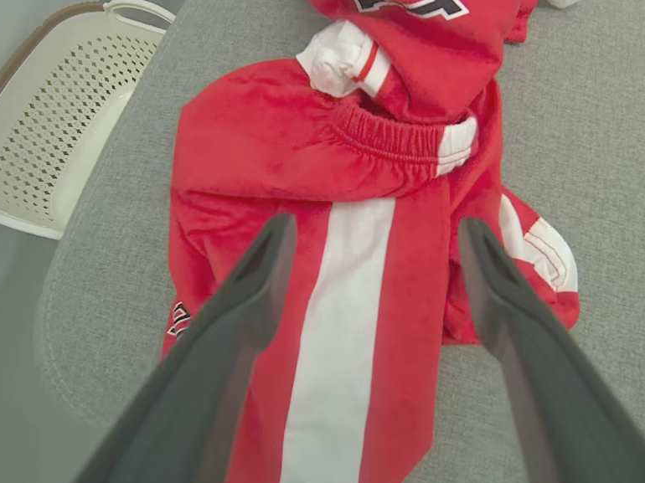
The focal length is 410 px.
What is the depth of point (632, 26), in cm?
29.3
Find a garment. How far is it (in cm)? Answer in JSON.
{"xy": [364, 171], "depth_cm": 18.6}
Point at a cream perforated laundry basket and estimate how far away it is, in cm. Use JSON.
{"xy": [55, 137], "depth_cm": 53.1}
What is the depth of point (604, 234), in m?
0.239
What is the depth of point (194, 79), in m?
0.265
